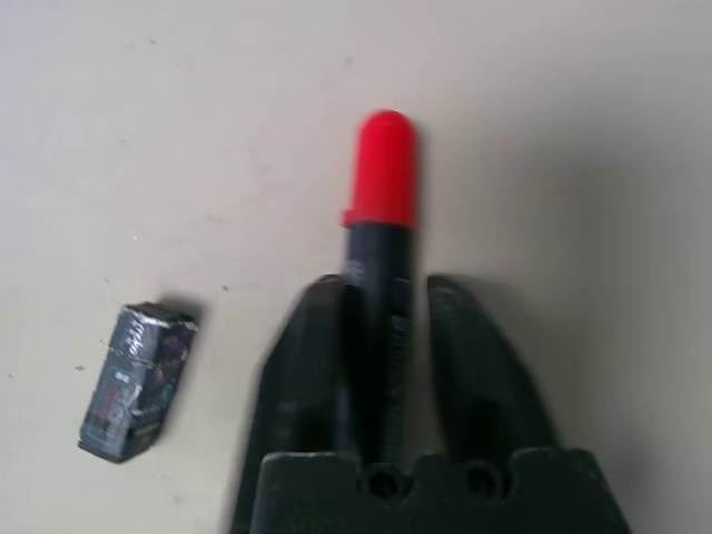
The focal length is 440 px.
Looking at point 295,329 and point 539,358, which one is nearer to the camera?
point 295,329

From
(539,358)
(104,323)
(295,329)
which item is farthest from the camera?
(104,323)

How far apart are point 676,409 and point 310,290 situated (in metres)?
0.094

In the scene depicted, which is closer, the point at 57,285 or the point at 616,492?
the point at 616,492

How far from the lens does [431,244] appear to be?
12.2 cm

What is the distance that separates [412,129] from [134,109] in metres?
0.090

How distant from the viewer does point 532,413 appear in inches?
3.02

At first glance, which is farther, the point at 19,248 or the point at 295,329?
the point at 19,248

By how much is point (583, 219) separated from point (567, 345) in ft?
0.110

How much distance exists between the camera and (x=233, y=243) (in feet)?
0.431

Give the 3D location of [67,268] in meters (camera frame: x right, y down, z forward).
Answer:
(-0.090, 0.001, 0.139)

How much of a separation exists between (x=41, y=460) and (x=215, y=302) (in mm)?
73

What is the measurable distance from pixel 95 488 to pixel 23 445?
2.8 cm

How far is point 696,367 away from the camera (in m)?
0.107

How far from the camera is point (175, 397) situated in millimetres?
129

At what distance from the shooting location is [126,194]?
0.139 m

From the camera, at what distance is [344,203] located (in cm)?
12.9

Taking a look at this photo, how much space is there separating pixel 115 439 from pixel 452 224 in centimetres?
10.8

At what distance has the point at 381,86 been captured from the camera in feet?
0.424

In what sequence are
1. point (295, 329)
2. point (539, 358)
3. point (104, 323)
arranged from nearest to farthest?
point (295, 329) < point (539, 358) < point (104, 323)

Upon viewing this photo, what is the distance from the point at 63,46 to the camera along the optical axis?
148 millimetres

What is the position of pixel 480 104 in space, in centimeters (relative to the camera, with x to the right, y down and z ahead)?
(3.7, -4.6, 12.4)

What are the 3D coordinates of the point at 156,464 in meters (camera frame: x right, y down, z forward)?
(-0.056, 0.058, 0.127)
